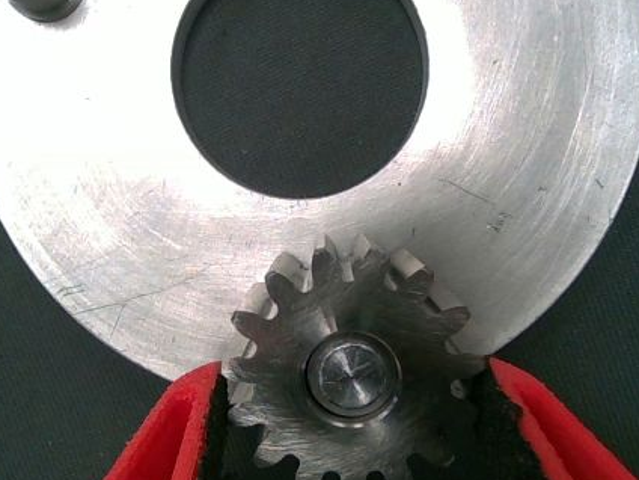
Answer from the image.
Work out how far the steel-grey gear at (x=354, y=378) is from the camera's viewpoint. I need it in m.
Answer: 0.086 m or so.
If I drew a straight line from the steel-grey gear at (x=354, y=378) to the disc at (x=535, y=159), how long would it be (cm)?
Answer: I get 5.8 cm.
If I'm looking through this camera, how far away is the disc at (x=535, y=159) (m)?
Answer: Roughly 0.114 m from the viewpoint.
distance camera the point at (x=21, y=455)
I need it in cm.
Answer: 12.6 cm, roughly.
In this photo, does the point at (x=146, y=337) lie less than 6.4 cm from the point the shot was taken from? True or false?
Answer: false
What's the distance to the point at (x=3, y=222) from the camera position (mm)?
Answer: 117 mm or so.
